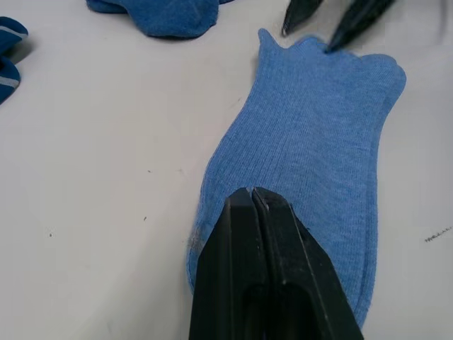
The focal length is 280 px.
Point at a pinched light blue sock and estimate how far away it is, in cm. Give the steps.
Location: (301, 141)
Edge pixels: (214, 154), (376, 190)
Span in pixels = sqrt((376 - 214)^2 + (190 - 154)^2) = 166 px
Real span: about 7.5 cm
Depth = focal length * real span / span in pixels = 280 * 7.5 / 166 = 12.7 cm
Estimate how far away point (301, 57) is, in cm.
19.1
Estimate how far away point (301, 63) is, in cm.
18.6
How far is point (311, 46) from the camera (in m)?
0.204
